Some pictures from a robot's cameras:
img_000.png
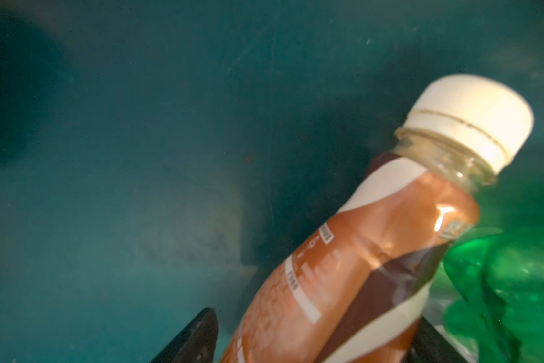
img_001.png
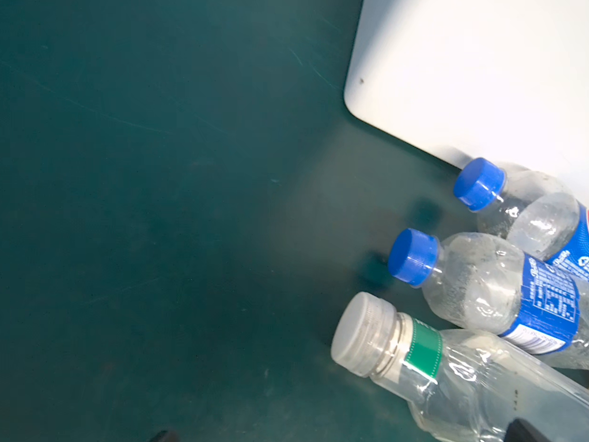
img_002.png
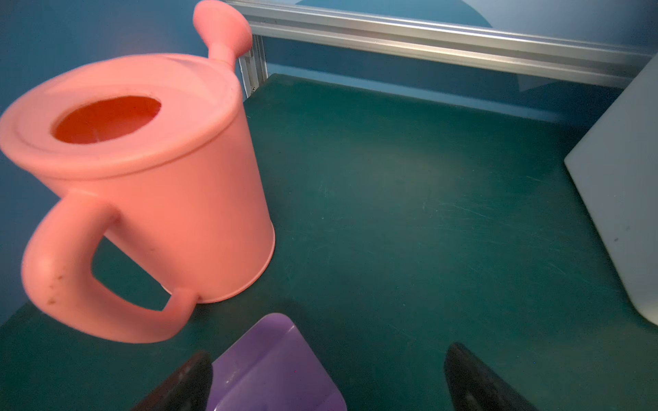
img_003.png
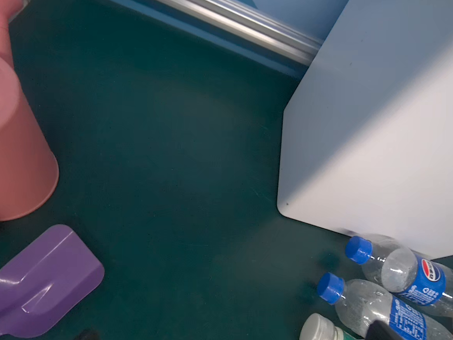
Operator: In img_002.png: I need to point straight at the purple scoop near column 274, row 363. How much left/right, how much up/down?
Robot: Left by 2.7cm / down by 3.7cm
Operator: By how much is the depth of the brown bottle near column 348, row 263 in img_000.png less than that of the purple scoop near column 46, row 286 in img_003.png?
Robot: 17.6cm
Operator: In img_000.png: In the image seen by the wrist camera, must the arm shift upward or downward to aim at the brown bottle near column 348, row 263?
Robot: Up
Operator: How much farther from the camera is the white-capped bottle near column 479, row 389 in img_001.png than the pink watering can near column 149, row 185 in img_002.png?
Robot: 7.5cm
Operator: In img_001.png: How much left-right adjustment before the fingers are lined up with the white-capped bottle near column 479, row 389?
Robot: Right by 7.4cm
